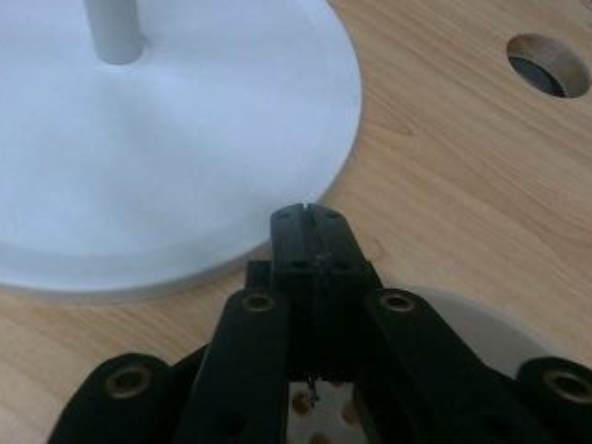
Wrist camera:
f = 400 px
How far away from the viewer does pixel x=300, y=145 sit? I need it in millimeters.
Approximately 160 millimeters.

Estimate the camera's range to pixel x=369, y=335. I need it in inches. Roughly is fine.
Approximately 3 inches.

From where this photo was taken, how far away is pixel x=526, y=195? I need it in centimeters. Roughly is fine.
Approximately 19 centimeters.

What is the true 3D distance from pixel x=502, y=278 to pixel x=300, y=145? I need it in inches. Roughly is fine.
Approximately 4 inches.

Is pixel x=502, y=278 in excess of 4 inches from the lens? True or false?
True.

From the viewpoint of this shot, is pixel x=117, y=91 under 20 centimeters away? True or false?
True.

